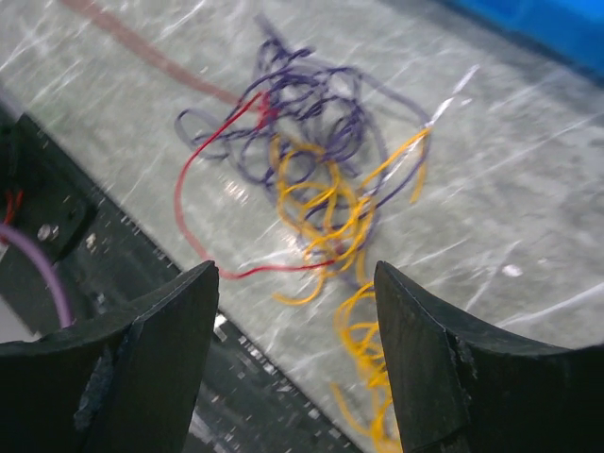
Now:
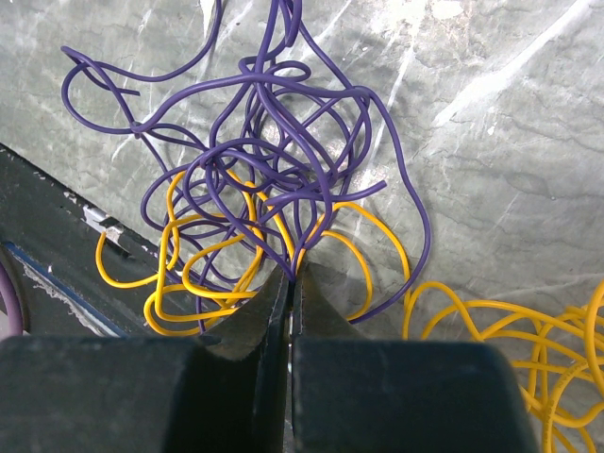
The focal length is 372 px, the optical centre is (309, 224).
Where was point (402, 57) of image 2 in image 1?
[481, 285]
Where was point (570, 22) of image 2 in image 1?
[573, 303]
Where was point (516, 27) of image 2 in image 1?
[546, 295]
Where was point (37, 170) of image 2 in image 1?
[157, 248]
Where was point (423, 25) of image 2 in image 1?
[497, 273]
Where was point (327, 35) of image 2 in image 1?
[438, 255]
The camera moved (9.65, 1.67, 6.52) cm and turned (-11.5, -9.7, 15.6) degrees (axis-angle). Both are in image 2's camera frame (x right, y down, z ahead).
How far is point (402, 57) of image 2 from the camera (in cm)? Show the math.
Same point in image 1: (481, 285)
Lens distortion: small
With the camera's turn undone = (481, 285) rotated by (11.5, 9.7, -15.6) degrees = (565, 150)
Shift in x = 565 - 402 = 163 px
Pixels from centre = 565 - 309 = 256 px
Depth = (focal length × move right - pixels from centre × move ahead) / shift = (372 × 9.65 - 256 × 6.52) / 163 = (3589.8 - 1669.12) / 163 = 1920.68 / 163 = 11.8 cm
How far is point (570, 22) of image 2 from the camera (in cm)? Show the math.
Same point in image 1: (573, 303)
Lens distortion: small
With the camera's turn undone = (573, 303) rotated by (11.5, 9.7, -15.6) degrees = (683, 140)
Shift in y = 140 - 22 = 118 px
Pixels from centre = 140 - 224 = -84 px
Depth = (focal length × move down - pixels from centre × move ahead) / shift = (372 × 1.67 - (-84) × 6.52) / 118 = (621.24 - (-547.68)) / 118 = 1168.92 / 118 = 9.9 cm
